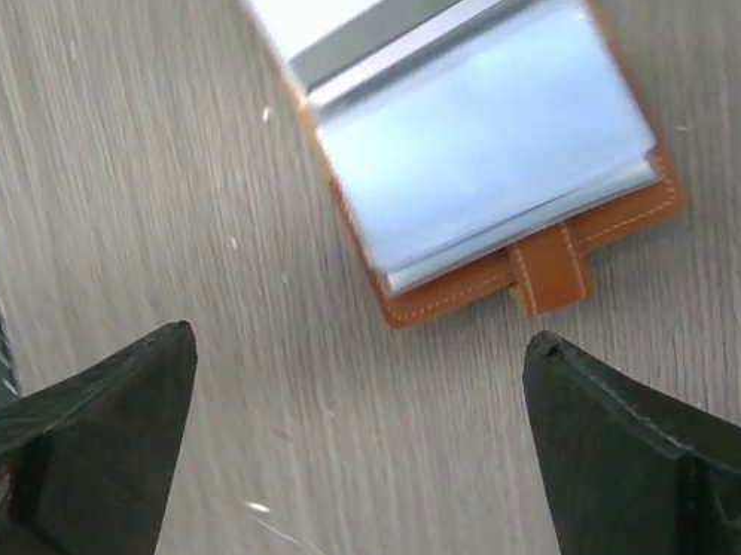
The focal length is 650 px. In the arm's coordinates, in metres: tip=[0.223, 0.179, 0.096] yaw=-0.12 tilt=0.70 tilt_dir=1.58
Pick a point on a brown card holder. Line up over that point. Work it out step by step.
Brown card holder: at (536, 267)
Where the gripper would land: (379, 286)
Offset right in the image ≈ 0.050 m
Offset up in the image ≈ 0.009 m
Image right, in the arm's axes = (cos(yaw), sin(yaw)) = (cos(-0.12), sin(-0.12)) = (0.993, -0.120)
Image up, in the arm's axes = (-sin(yaw), cos(yaw)) = (0.120, 0.993)
Move = offset right · image right + offset up · image up = 0.050 · (0.993, -0.120) + 0.009 · (0.120, 0.993) = (0.051, 0.003) m
Target = tip + move = (0.223, 0.179) + (0.051, 0.003) = (0.274, 0.182) m
Length of the move = √(0.051² + 0.003²) = 0.051 m
Already lined up (within 0.02 m)? 0.051 ≥ 0.02, so no
